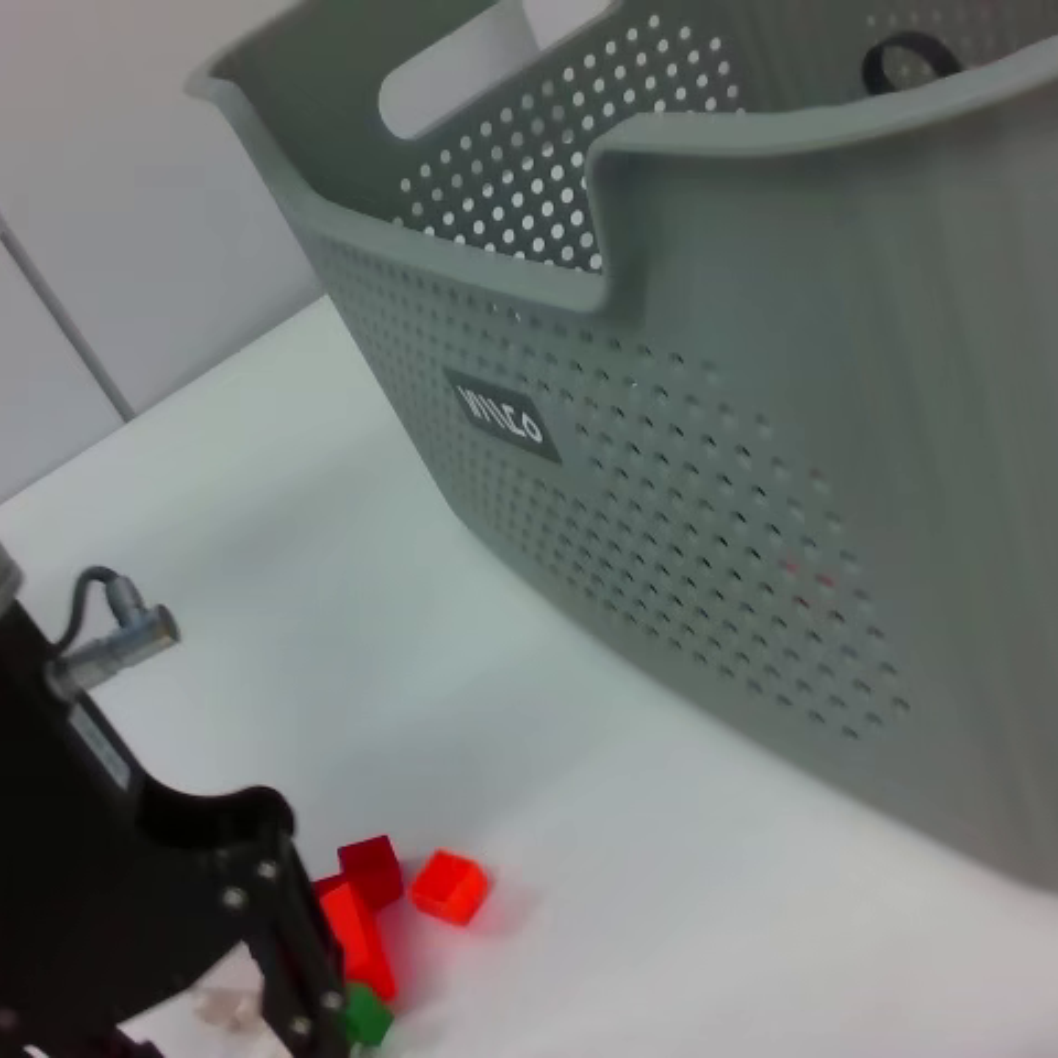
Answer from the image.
- Is the small red block at (448, 891) more than 3 centimeters wide, edge to edge?
A: No
B: Yes
- A
